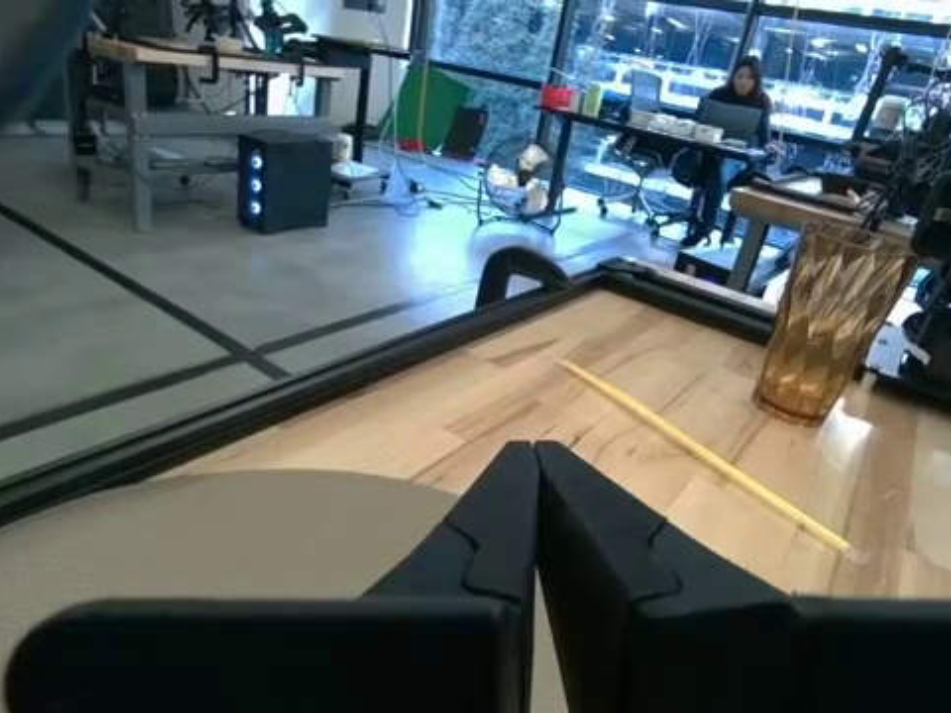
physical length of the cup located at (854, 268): 16 cm
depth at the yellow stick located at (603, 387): 54 cm
